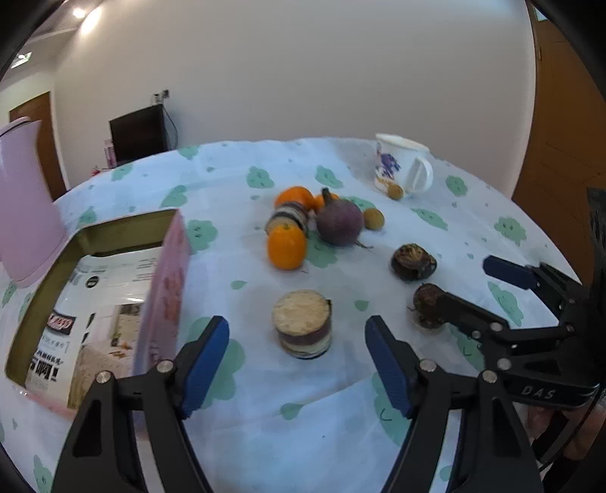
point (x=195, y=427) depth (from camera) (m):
0.10
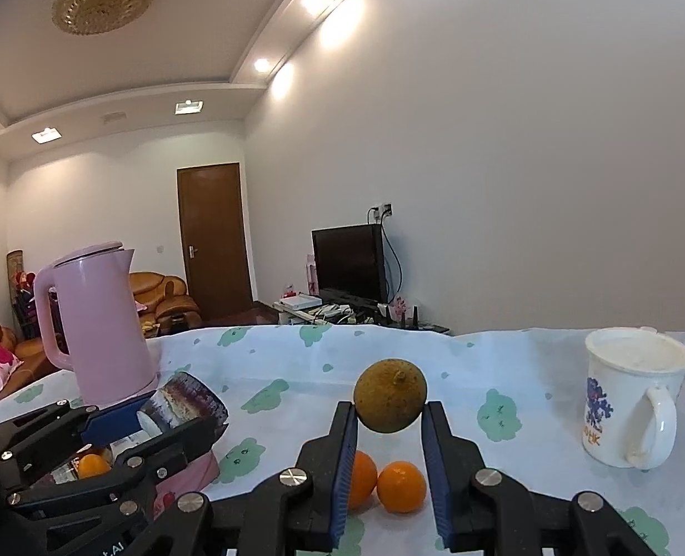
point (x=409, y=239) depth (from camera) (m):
1.80
